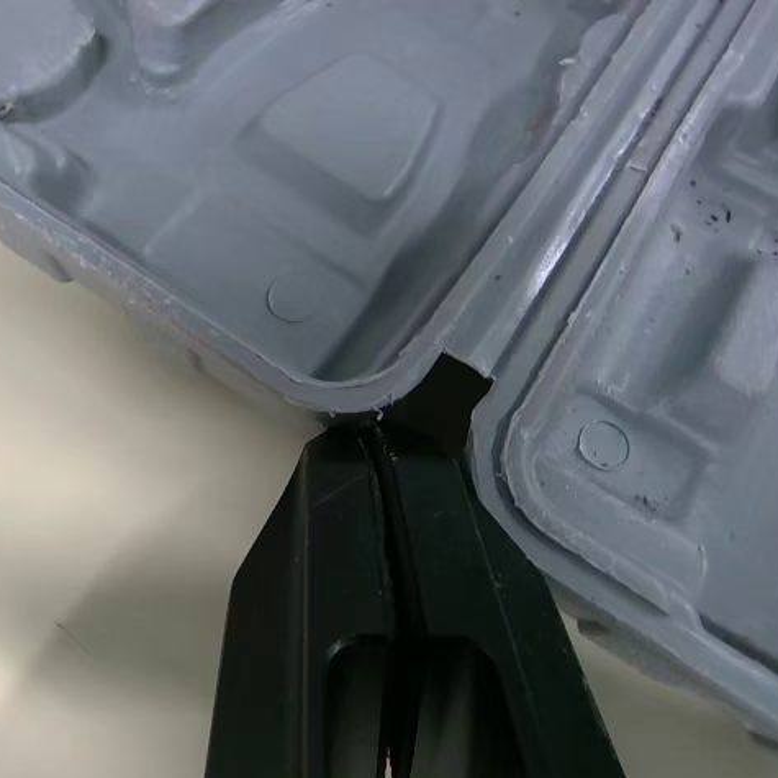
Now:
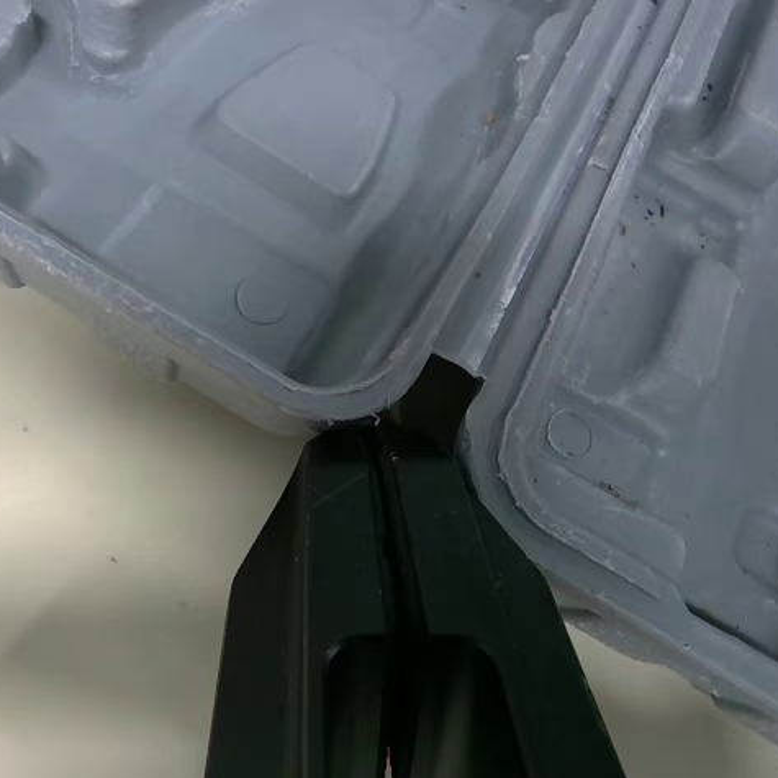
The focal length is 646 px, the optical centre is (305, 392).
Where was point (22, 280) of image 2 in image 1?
moved
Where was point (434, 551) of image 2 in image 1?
on the gripper
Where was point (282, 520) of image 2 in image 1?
on the gripper
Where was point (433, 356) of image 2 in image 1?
moved
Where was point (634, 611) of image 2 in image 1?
moved
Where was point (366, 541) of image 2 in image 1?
on the gripper
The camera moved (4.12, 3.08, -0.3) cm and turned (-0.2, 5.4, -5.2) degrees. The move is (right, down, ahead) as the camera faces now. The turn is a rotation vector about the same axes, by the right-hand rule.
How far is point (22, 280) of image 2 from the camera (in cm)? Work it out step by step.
In image 1: it moved, so can't triangulate
Depth: about 9.0 cm
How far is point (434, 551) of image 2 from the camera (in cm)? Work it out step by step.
In image 1: it moves with the camera, so can't triangulate
Depth: about 6.4 cm
